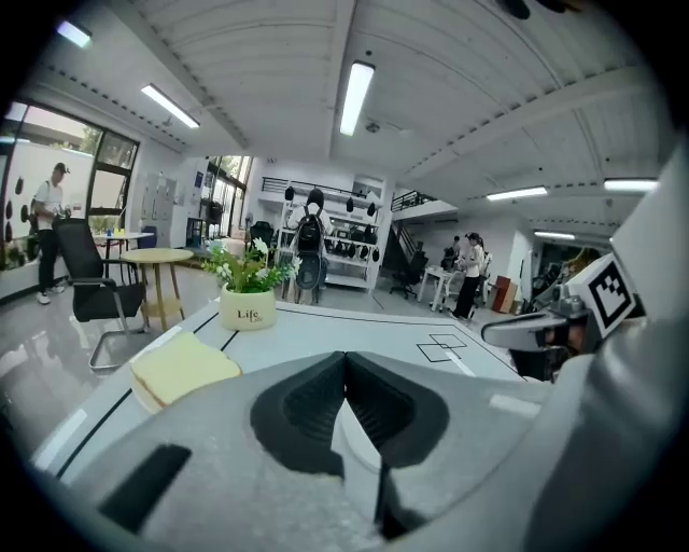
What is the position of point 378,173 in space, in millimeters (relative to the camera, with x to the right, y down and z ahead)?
(800, -2262, 3368)

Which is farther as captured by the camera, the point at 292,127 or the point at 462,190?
the point at 462,190

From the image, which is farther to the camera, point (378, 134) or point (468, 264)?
point (468, 264)

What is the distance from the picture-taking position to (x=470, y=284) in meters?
2.569

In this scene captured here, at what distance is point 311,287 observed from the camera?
196.4 cm

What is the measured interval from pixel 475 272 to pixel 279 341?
11.114 feet

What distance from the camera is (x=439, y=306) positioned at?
10.236 ft

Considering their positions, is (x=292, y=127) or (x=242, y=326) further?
(x=292, y=127)

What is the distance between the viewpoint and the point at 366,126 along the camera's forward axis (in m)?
1.672

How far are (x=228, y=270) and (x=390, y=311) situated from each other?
267.2cm

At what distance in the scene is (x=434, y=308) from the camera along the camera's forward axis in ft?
9.621

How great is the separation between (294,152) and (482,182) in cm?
416.3

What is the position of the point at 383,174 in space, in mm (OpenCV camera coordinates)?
(929, -2250, 3380)

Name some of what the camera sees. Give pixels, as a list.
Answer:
- plate [354, 437]

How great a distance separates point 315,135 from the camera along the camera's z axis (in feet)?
8.181

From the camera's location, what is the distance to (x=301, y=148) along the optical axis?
3032mm

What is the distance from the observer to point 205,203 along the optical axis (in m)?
3.873

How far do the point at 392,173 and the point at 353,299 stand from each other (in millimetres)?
3007
